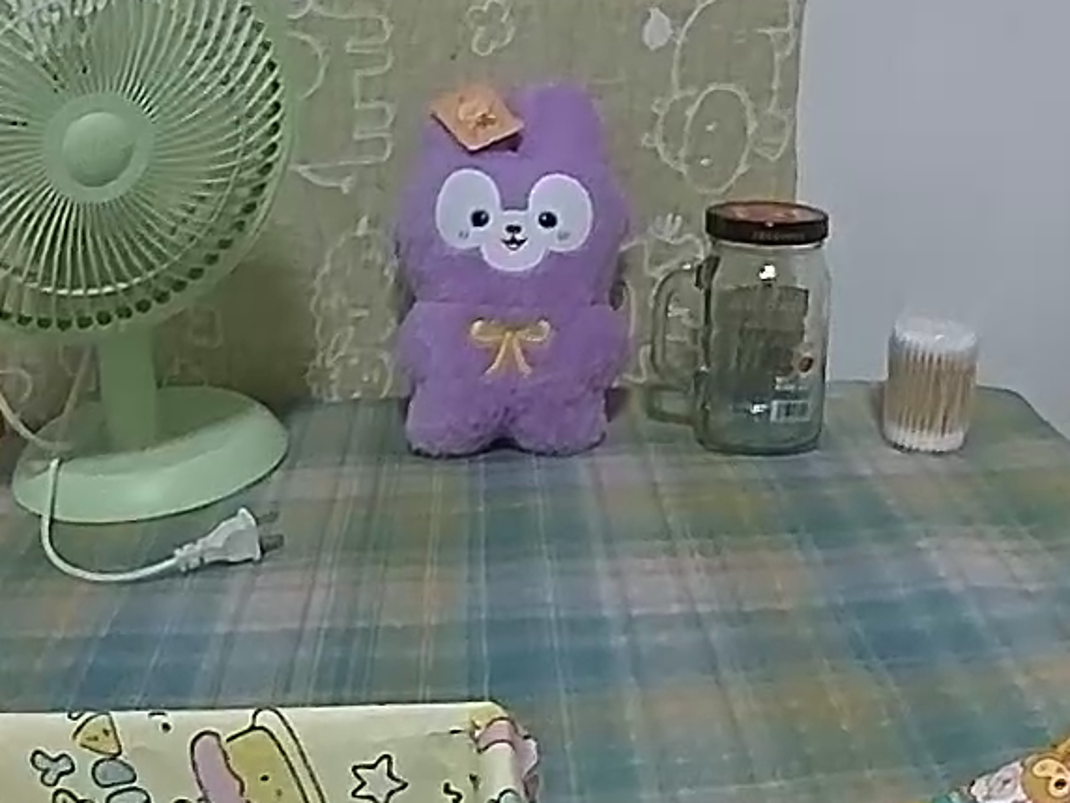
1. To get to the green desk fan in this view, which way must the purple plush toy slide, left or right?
left
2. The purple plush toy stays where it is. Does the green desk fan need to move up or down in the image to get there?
down
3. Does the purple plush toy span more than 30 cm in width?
no
